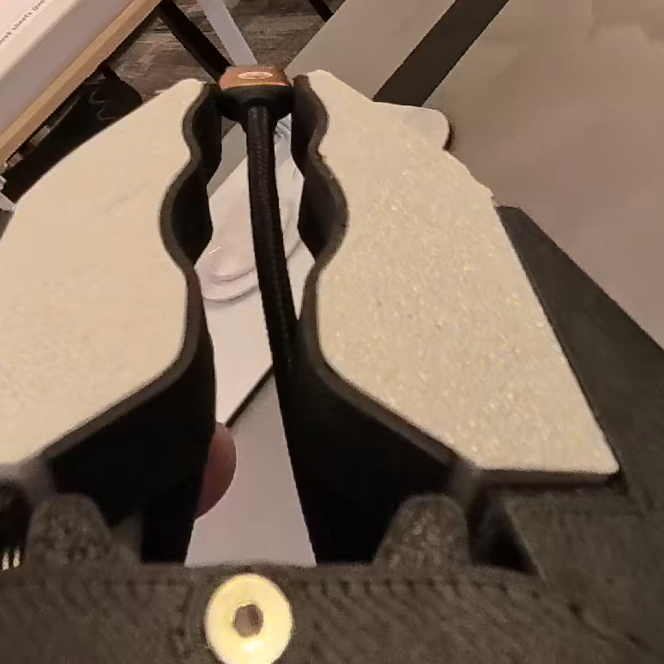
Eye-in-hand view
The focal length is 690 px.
Is the spot at (332, 33) less than 30 cm away from where the picture was taken?
=> no
Find the depth of the spot at (640, 261).
=> 25.5 cm
camera to the spot at (440, 5) distance pls
=> 43.2 cm
Quick one: the spot at (491, 636) or the spot at (632, 115), which is farther out from the camera?
=> the spot at (632, 115)
